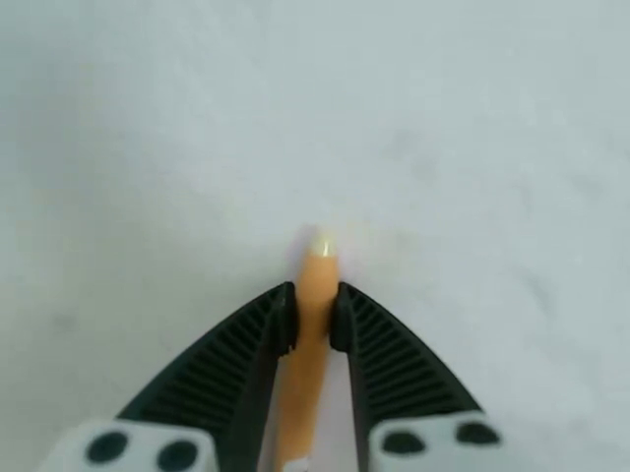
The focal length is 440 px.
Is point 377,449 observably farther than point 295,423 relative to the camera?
No

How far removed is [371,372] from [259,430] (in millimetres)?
33

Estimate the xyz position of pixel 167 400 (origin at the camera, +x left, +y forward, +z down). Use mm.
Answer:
(32, 90, 33)

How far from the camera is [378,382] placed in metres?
0.095

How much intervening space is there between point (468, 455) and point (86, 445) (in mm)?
63

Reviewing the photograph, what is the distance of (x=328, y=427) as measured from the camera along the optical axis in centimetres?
16.5

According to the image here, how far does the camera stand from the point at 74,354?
0.532ft

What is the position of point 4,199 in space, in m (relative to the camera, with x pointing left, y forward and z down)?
(0.107, 0.148, -0.012)

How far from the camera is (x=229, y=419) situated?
0.086 m

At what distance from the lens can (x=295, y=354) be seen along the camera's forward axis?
140 mm

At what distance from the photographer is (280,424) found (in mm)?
147

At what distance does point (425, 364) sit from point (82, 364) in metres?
0.129

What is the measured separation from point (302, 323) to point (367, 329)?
1.19 inches

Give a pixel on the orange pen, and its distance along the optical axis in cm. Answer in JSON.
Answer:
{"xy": [317, 266], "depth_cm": 14.2}

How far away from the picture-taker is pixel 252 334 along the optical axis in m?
0.112

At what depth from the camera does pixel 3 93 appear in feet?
0.454

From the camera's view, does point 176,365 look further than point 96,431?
Yes

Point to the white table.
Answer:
(149, 147)

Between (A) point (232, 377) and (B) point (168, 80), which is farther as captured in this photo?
(B) point (168, 80)
